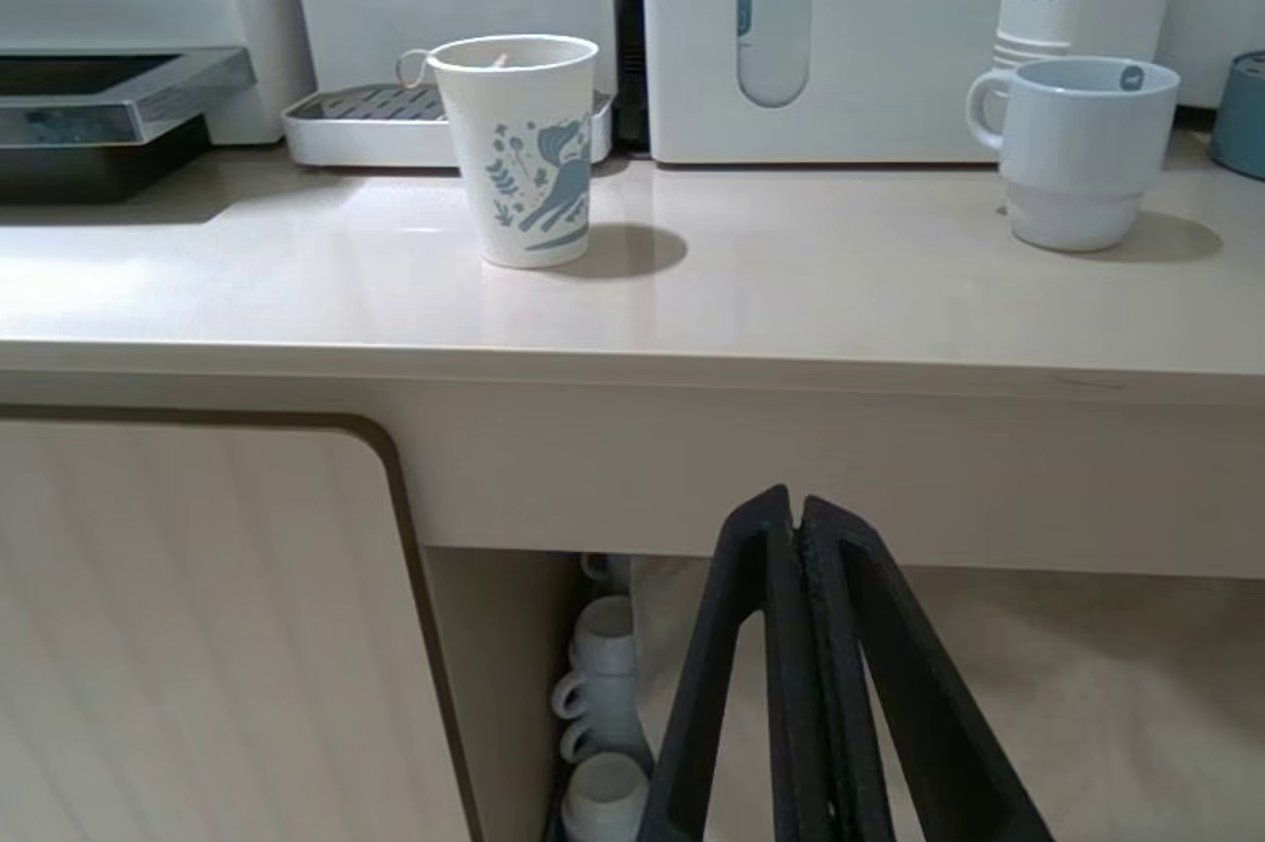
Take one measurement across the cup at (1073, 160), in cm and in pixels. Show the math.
Physical size ≈ 9.7 cm
Edge pixels: (1073, 58), (1073, 251)
Apparent size = 251 - 58 = 193 px
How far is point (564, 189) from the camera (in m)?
0.490
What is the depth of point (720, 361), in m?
0.432
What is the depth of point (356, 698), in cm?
55.9
